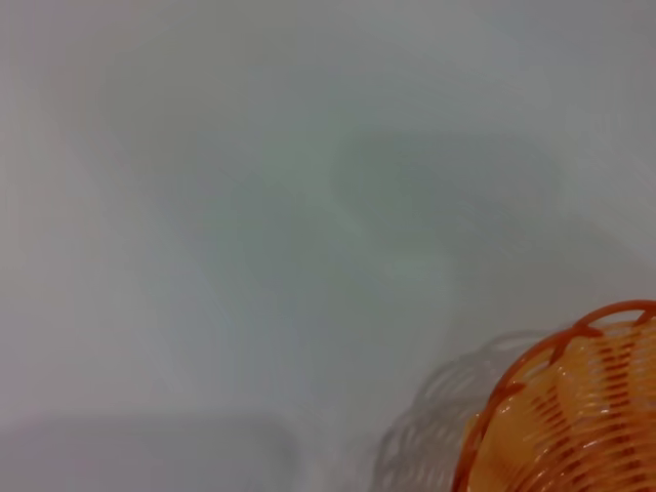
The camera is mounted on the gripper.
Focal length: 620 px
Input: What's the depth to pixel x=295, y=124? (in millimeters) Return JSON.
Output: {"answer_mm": 279}
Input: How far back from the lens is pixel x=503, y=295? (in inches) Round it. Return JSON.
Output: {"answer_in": 10}
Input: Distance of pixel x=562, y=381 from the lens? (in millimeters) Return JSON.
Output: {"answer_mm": 206}
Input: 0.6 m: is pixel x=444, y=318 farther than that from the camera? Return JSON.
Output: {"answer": false}
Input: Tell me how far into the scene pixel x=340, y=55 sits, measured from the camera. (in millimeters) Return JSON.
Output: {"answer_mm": 302}
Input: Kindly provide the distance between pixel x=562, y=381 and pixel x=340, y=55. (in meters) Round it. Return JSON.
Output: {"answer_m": 0.18}
